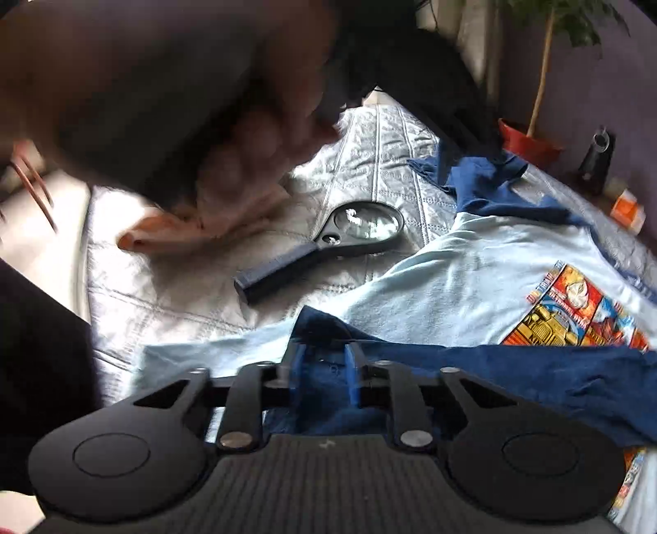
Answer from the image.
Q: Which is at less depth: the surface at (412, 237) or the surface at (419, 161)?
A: surface at (412, 237)
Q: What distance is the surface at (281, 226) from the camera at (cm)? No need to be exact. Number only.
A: 31
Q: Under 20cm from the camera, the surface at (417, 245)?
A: nope
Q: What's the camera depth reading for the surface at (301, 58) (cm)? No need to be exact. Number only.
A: 7
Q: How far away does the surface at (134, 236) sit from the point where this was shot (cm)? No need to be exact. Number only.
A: 21
